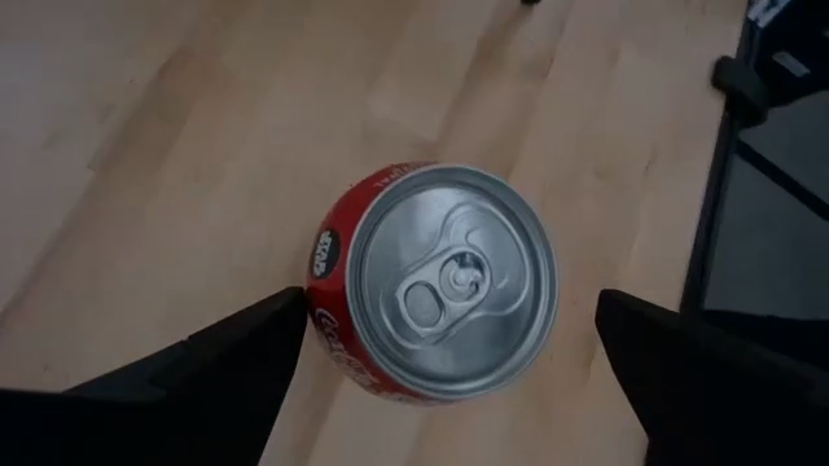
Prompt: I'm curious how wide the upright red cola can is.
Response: Approximately 63 mm

